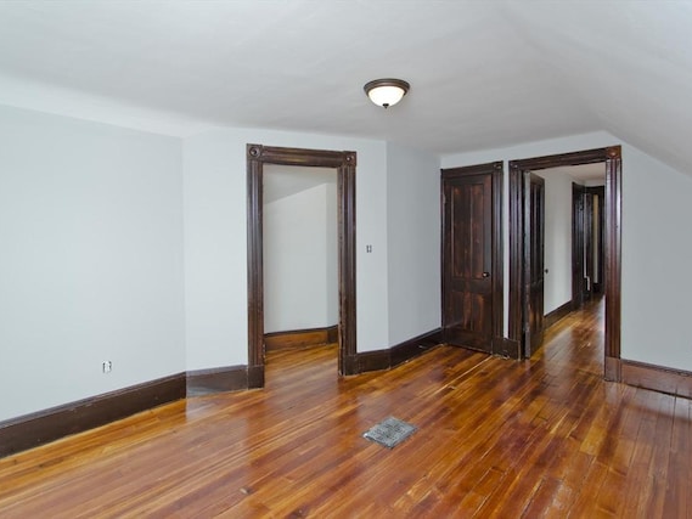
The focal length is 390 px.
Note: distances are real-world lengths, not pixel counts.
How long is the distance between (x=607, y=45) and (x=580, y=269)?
6.86 meters

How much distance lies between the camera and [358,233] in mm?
3905

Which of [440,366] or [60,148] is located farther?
[440,366]

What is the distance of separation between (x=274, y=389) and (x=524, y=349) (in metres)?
2.83

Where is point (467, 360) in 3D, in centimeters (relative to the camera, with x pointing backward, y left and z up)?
(-437, -136, -113)

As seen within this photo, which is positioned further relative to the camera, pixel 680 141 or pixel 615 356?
pixel 615 356

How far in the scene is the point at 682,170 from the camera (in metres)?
3.21

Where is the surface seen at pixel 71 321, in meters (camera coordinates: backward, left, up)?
(-2.76, 2.00, -0.45)

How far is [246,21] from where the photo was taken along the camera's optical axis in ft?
5.80

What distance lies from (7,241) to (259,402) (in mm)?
2147

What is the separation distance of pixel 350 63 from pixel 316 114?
93 cm

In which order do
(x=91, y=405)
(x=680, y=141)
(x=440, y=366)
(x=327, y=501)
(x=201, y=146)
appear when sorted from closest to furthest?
(x=327, y=501) → (x=680, y=141) → (x=91, y=405) → (x=201, y=146) → (x=440, y=366)

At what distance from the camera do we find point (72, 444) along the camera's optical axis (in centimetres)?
261

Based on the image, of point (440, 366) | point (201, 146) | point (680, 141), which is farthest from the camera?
point (440, 366)

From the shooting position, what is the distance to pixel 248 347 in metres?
3.52

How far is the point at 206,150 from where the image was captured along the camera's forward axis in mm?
3362

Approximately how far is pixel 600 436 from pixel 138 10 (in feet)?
12.0

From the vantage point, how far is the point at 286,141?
3.59 metres

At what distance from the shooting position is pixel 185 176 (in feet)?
11.0

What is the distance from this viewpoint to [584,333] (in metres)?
5.43

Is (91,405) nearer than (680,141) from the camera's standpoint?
No

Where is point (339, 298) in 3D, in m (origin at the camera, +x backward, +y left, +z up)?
(-3.90, 0.07, -0.39)

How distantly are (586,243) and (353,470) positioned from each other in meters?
7.50
